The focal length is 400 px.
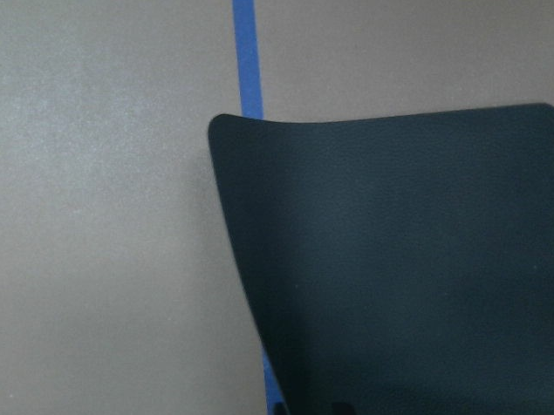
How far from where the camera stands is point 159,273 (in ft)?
0.642

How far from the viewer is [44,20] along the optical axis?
19.8 cm

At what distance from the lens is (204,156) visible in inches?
7.61

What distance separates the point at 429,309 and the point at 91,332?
16.4cm

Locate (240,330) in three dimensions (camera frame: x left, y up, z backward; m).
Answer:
(0.018, -0.059, -0.193)

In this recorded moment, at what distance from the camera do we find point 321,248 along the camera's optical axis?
187mm

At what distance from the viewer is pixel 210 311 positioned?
0.194m

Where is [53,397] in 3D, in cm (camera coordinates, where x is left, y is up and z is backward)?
(11.2, -9.6, -20.1)

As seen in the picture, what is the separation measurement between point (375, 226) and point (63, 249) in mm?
153

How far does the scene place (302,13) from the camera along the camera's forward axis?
0.192 m

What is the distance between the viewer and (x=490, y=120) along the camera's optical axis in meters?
0.188

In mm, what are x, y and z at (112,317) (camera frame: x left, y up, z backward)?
(81, -54, -198)

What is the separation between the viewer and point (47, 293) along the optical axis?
7.87 inches

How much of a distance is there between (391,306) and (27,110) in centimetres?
20.1

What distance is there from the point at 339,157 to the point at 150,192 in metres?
0.093

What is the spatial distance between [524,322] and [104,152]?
0.706 ft

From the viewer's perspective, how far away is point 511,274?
0.187 meters

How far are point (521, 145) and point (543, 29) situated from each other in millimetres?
55
